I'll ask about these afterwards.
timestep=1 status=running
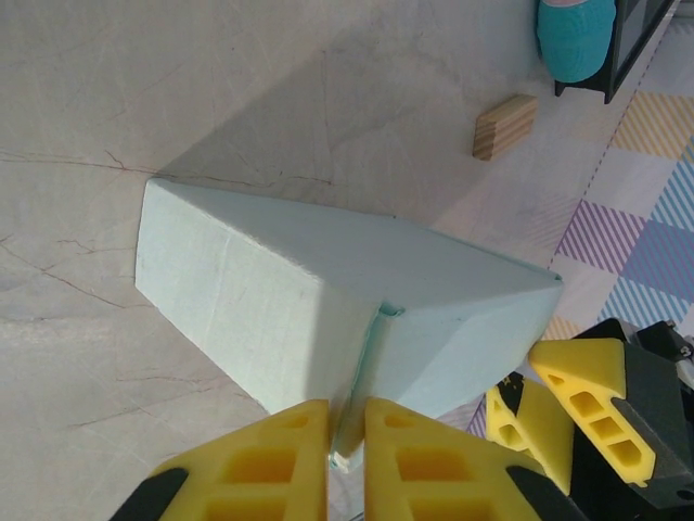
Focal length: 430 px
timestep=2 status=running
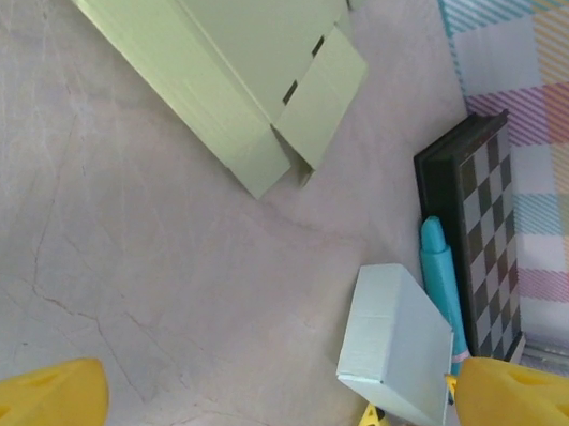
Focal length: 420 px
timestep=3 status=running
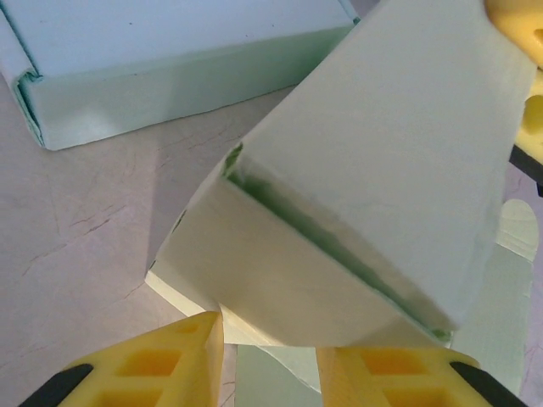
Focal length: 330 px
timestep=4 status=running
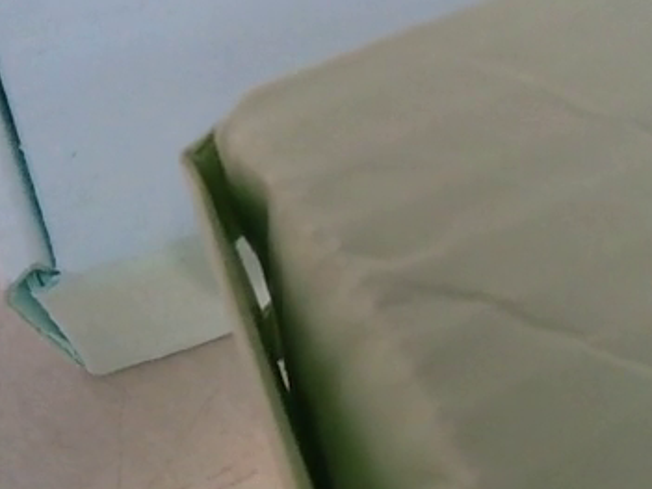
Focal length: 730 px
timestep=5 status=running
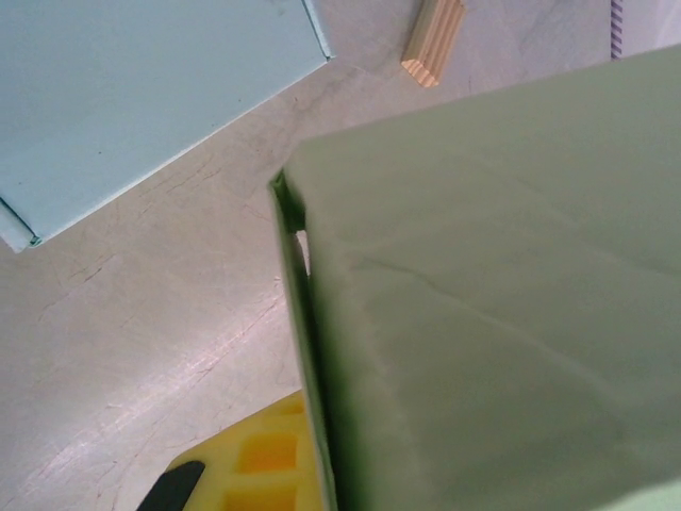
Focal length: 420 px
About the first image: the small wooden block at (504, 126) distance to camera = 11 inches
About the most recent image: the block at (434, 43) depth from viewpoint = 11 inches
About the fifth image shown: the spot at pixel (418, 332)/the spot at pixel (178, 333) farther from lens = the spot at pixel (178, 333)
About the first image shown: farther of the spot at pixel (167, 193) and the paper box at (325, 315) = the spot at pixel (167, 193)
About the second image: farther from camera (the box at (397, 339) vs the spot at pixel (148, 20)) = the box at (397, 339)
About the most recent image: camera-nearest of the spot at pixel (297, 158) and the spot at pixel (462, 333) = the spot at pixel (462, 333)
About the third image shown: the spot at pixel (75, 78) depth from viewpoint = 4 inches
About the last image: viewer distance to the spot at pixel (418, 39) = 11 inches
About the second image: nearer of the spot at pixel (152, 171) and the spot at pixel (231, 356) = the spot at pixel (152, 171)
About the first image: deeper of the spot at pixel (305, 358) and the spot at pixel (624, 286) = the spot at pixel (624, 286)
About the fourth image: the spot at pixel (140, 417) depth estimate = 5 inches
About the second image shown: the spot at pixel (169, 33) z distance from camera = 8 inches
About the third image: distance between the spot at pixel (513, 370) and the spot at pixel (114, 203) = 9 inches
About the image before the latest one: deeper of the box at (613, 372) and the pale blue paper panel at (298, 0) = the pale blue paper panel
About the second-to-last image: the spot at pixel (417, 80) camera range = 3 inches
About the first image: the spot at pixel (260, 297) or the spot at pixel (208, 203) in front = the spot at pixel (260, 297)
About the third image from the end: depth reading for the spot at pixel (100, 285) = 5 inches
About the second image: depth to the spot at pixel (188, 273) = 10 inches
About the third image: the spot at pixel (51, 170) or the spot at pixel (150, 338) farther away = the spot at pixel (51, 170)
